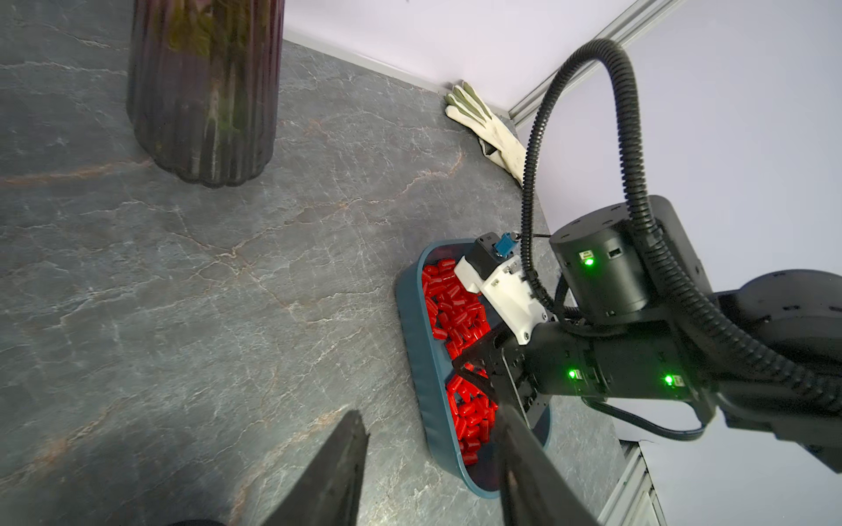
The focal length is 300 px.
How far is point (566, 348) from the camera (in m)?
0.208
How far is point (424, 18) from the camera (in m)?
0.432
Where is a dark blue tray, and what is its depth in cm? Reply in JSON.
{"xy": [431, 366], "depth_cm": 28.7}
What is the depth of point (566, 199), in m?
0.667
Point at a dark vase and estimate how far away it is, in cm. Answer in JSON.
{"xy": [206, 46], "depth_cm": 17.5}
